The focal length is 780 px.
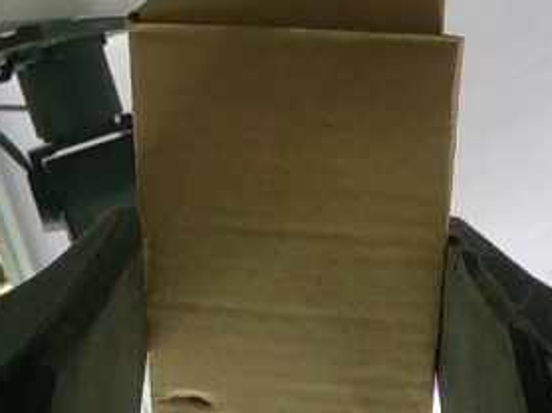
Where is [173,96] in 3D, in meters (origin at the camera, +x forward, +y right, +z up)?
(0.125, -0.016, 0.018)

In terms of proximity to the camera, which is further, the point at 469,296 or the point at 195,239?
the point at 195,239

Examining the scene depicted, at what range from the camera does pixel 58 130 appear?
527mm

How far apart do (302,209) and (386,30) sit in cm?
3.3

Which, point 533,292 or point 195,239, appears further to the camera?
point 195,239

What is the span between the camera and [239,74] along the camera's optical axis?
0.122 metres

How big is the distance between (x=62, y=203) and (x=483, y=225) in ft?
1.578

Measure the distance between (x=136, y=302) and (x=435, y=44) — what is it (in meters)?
0.066

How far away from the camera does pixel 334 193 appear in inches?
5.06

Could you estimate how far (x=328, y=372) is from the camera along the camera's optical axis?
0.143 meters

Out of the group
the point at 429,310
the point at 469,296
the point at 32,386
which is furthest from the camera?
the point at 429,310

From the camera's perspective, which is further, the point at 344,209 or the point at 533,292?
the point at 344,209

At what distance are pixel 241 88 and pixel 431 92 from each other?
3.0cm

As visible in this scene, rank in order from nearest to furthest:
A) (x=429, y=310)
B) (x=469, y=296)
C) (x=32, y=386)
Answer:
(x=32, y=386), (x=469, y=296), (x=429, y=310)

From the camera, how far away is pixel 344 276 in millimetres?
135

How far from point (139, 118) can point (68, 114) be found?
41.6cm

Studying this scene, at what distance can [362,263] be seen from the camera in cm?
13.3

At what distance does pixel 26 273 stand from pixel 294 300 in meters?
0.741

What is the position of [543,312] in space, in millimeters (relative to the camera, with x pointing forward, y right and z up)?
(87, 30, -12)

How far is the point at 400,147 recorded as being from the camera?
0.406ft

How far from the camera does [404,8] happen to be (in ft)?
0.386

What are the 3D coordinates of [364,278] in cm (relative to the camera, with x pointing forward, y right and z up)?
(13.4, 1.5, -1.2)

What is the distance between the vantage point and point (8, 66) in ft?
1.721
